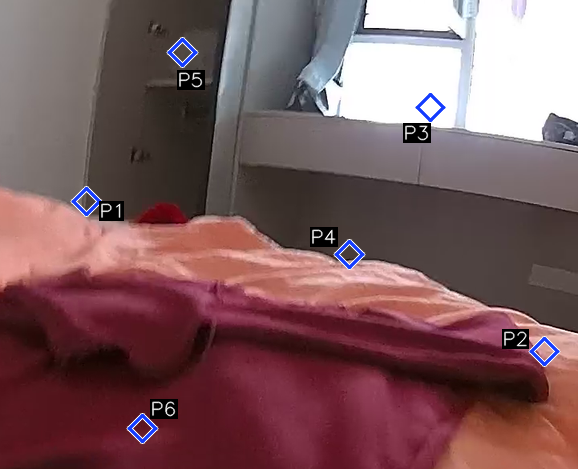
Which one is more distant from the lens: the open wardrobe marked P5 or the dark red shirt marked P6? As for the open wardrobe marked P5 and the dark red shirt marked P6, the farther away is the open wardrobe.
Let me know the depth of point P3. Point P3 appears at a camera distance of 256 cm.
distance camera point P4 From where the picture was taken, point P4 is about 252 cm away.
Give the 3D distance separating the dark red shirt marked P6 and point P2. A straight line from the dark red shirt marked P6 to point P2 would be 32 cm long.
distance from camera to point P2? Point P2 sits 42 cm from the camera.
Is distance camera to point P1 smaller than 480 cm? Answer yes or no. yes
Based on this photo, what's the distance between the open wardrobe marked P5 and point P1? The real-world distance between the open wardrobe marked P5 and point P1 is approximately 78 cm.
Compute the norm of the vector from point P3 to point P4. As the crow flies, point P3 to point P4 is 76 cm.
